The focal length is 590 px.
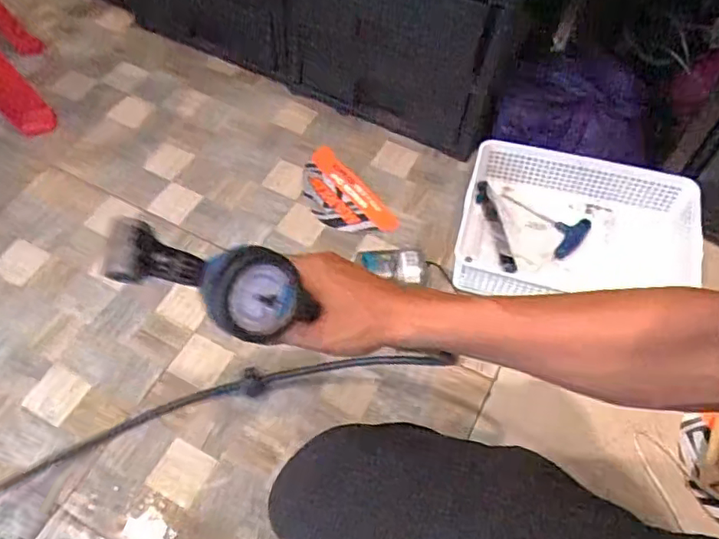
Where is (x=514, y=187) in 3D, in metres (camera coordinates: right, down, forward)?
(0.257, -0.136, 0.973)

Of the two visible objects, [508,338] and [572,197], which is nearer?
[508,338]

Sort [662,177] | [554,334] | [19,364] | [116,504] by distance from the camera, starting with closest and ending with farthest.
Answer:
[554,334] → [116,504] → [19,364] → [662,177]

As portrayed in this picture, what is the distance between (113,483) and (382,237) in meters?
0.502

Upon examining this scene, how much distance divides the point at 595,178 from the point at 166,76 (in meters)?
0.782

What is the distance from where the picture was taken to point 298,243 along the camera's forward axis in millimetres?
913

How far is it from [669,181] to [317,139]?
1.856 feet

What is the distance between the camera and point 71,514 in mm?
701

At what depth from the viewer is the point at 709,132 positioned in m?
0.808

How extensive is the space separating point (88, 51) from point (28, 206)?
0.374 m

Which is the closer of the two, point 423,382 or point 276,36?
point 423,382

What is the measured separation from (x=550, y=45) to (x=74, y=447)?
3.125 feet

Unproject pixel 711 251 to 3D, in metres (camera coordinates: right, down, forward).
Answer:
(0.549, -0.028, 0.916)

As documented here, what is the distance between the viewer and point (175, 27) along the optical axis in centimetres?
114.0

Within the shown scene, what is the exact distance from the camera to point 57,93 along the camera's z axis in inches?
42.30

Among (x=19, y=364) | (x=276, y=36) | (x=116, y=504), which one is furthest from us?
(x=276, y=36)

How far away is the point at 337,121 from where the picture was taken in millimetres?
1056

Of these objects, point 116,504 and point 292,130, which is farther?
point 292,130

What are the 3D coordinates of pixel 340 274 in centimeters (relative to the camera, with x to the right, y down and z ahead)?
(-1.4, 0.4, 44.4)

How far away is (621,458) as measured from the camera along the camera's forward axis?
749mm

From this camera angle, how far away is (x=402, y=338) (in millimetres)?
437

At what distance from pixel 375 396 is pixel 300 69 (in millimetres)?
619

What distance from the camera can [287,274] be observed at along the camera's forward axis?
399 mm
